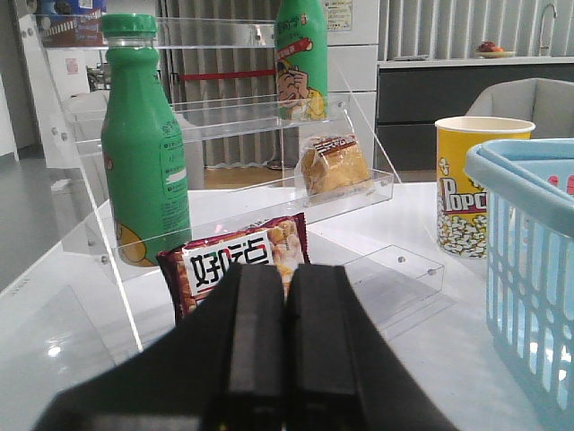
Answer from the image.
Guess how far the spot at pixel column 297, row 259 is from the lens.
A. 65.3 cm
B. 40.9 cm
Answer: B.
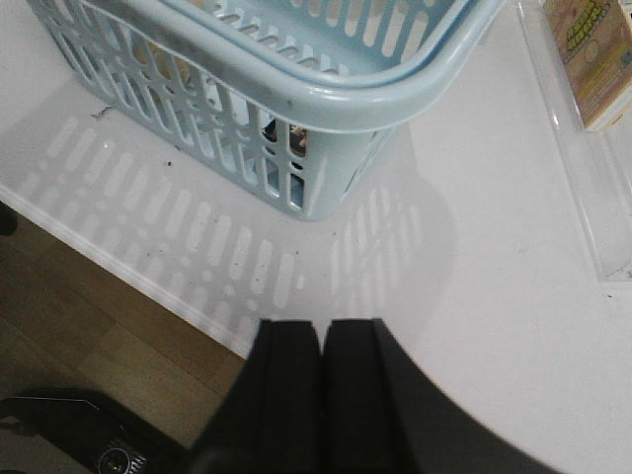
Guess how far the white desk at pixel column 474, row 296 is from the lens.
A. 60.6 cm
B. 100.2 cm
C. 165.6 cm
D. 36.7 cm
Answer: D.
